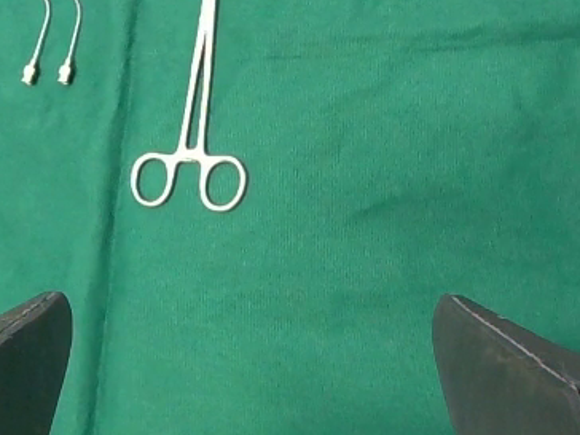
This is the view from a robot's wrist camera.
fingertips → the thin silver instrument located at column 188, row 153 = 15.4 cm
sideways alignment to the cloth located at column 489, row 47 = 10.1 cm to the right
